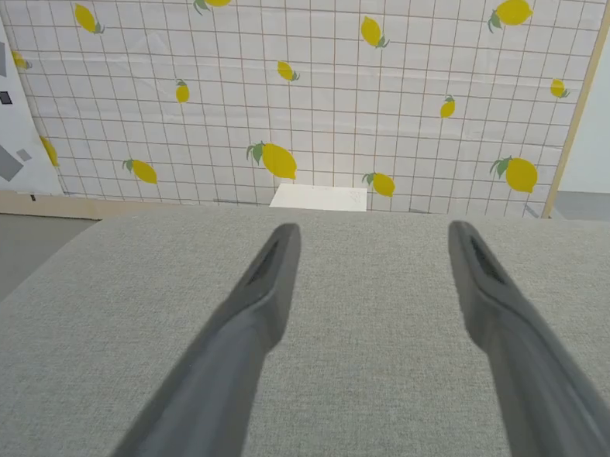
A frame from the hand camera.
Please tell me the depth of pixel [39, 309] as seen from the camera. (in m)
0.333 m
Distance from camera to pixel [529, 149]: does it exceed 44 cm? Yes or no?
Yes
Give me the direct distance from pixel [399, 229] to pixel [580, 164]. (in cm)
93.4 cm
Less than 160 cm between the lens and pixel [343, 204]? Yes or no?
Yes
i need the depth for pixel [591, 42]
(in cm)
67.9 cm
